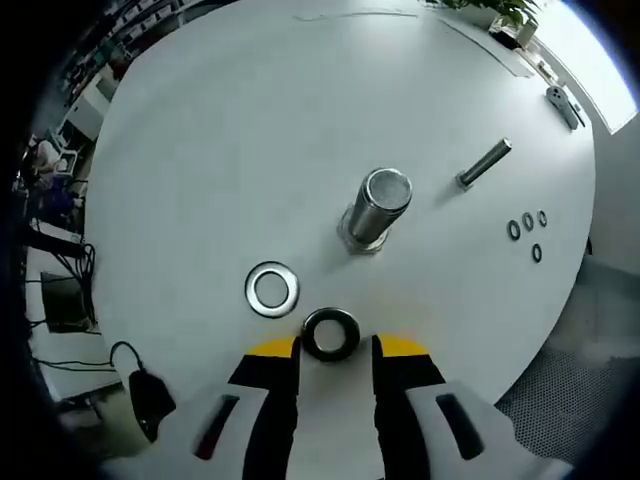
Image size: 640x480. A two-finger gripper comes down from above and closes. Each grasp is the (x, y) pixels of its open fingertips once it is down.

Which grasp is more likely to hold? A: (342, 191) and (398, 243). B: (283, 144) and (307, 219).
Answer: A

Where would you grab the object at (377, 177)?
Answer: [[306, 219], [431, 216]]

